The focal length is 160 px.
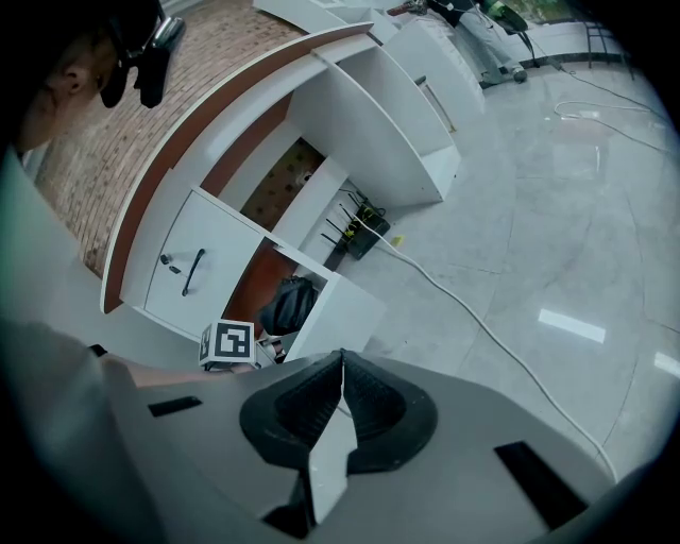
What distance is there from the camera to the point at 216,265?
0.288 m

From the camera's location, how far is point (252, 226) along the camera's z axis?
1.026 feet

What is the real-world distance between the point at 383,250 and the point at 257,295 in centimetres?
56.1

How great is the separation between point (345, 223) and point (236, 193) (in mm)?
600

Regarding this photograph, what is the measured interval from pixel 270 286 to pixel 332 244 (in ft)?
1.834

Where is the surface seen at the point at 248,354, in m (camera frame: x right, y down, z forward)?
(-0.144, 0.127, 0.204)

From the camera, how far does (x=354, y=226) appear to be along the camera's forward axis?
957 millimetres

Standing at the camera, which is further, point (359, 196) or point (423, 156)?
point (359, 196)

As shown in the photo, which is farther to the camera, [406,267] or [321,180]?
[321,180]

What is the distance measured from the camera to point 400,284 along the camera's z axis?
567 millimetres

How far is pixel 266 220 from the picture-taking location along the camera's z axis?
2.603ft

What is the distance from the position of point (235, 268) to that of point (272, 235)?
11.0 centimetres

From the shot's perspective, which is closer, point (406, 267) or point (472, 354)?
point (472, 354)

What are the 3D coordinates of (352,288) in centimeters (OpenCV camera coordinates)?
(1.0, 2.2, 18.9)

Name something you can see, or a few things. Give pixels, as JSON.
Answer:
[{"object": "umbrella", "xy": [286, 303]}]

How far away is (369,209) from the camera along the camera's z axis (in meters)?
0.924

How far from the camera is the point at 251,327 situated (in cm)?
23.3

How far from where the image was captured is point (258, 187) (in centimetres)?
72.8
